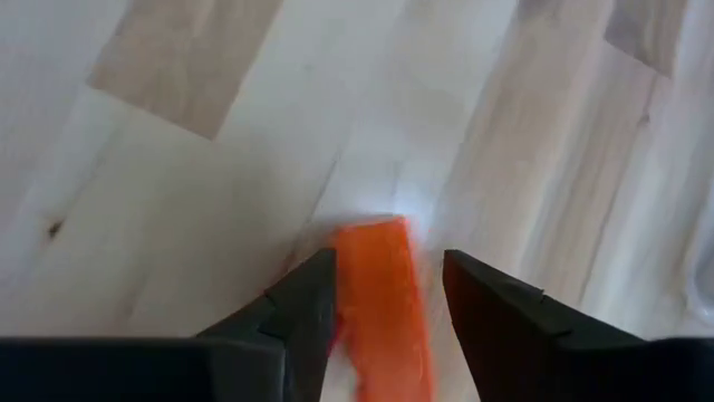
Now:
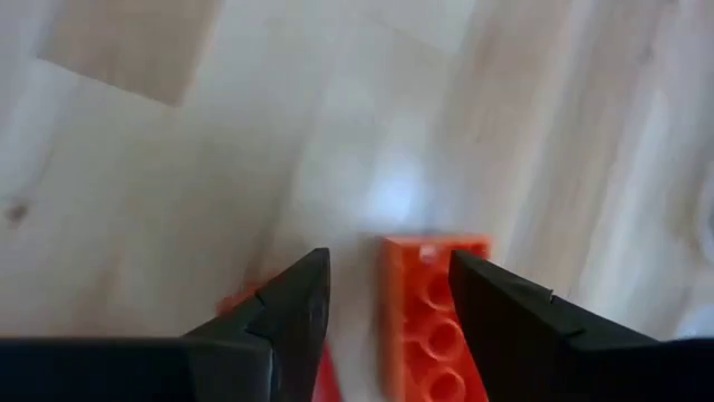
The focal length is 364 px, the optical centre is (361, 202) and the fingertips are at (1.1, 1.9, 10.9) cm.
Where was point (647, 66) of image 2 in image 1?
[643, 129]
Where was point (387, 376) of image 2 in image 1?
out of view
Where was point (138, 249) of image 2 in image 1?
[165, 265]
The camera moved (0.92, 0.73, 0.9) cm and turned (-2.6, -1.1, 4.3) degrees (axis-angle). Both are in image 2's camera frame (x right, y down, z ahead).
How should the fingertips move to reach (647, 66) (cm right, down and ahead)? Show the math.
In image 1: (643, 129)
Lens distortion: small
With the camera's turn undone = (643, 129) rotated by (2.6, 1.1, -4.3) degrees = (651, 89)
Parallax in y = 89 - 66 = 23 px
Pixels from centre = 89 - 202 = -113 px
Depth = (focal length · move down - pixels from centre · move ahead) / parallax = (364 · 0.73 - (-113) · 0.9) / 23 = (265.72 - (-101.7)) / 23 = 367.42 / 23 = 16.0 cm
Right of the camera ≈ 12.8 cm
Down from the camera ≈ -6.1 cm
From the fingertips = (right, down, depth) - fingertips = (12.8, -6.1, 16.0) - (1.1, 1.9, 10.9) = (11.7, -8.0, 5.1) cm
Between the fingers? no
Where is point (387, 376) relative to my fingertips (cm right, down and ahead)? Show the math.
In image 1: out of view, so can't triangulate
Estimated depth ≈ 12.8 cm
Right of the camera = (x - centre x) · depth / focal length = (387 - 361) · 12.8 / 364 = 0.9 cm
Down from the camera = (y - centre y) · depth / focal length = (376 - 202) · 12.8 / 364 = 6.1 cm
From the fingertips = (right, down, depth) - fingertips = (0.9, 6.1, 12.8) - (1.1, 1.9, 10.9) = (-0.2, 4.2, 1.9) cm
Between the fingers? no
